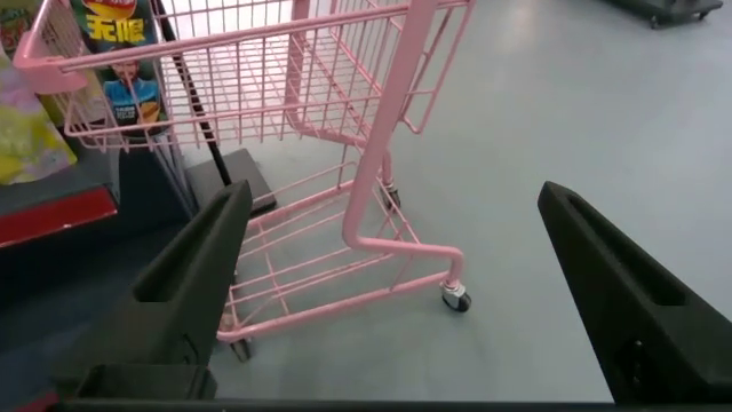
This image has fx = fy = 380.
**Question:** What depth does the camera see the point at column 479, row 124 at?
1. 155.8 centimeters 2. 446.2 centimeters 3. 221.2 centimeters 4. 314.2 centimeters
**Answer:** 1. 155.8 centimeters

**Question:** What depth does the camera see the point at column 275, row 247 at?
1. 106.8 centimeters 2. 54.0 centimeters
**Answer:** 1. 106.8 centimeters

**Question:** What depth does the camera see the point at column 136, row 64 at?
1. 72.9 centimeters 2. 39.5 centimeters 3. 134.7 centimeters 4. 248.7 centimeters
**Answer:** 2. 39.5 centimeters

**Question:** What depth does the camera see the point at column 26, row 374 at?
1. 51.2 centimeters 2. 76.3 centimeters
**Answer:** 2. 76.3 centimeters

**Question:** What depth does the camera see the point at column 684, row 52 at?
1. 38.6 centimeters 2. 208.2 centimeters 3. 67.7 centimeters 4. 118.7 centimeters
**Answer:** 2. 208.2 centimeters

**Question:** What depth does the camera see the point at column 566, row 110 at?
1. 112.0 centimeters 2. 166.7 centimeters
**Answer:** 2. 166.7 centimeters

